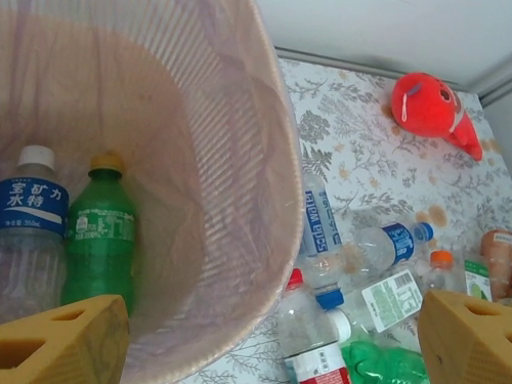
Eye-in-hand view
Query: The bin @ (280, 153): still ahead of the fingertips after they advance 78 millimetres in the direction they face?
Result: yes
